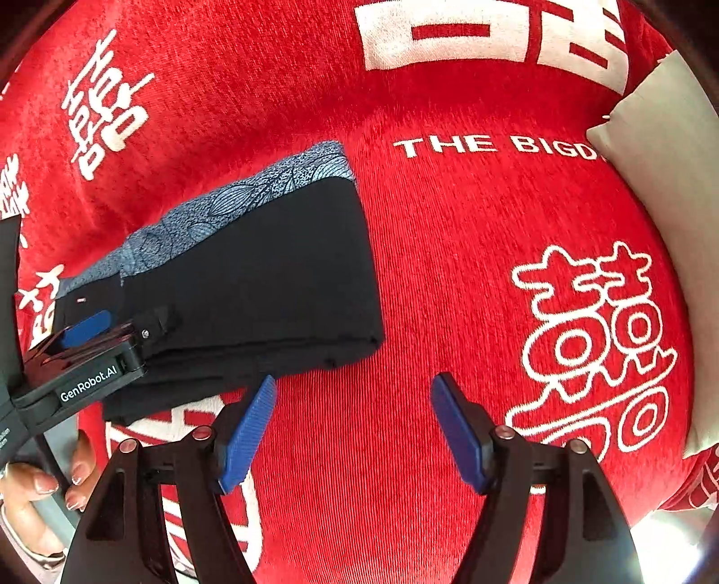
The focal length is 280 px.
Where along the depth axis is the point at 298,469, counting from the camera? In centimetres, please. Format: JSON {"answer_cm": 16.5}
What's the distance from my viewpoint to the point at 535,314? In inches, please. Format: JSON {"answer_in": 6.3}
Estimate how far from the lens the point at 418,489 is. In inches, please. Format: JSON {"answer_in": 5.8}
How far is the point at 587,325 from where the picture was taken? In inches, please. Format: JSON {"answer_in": 5.8}
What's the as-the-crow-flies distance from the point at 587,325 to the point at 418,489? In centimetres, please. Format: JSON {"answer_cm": 16.6}
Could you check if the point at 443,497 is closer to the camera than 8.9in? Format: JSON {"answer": true}
